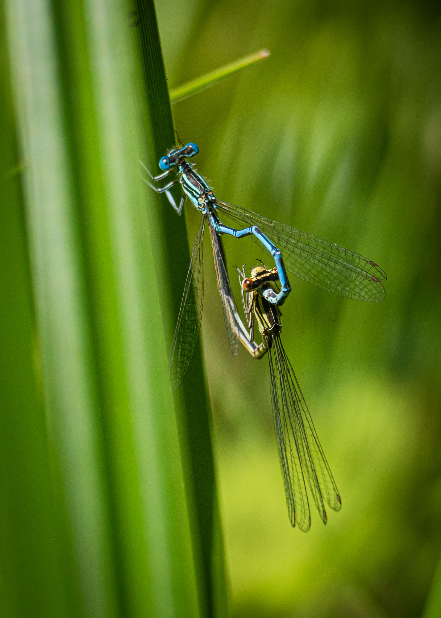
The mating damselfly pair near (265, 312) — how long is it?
Roughly 4.5 cm at its longest.
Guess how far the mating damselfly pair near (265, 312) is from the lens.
Looks like 4.7 cm.
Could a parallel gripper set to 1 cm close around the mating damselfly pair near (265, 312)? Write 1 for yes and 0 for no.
0
